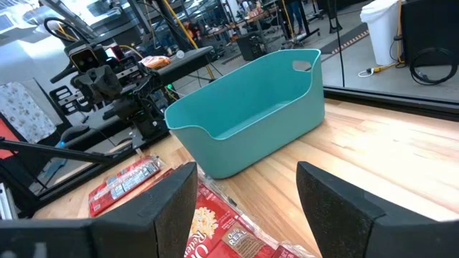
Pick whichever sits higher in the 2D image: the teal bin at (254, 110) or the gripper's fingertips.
The teal bin at (254, 110)
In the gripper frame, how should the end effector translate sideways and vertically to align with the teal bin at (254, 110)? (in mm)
Right 50 millimeters; down 89 millimeters
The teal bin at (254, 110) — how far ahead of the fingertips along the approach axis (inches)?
16.4 inches
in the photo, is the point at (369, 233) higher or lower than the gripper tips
Lower
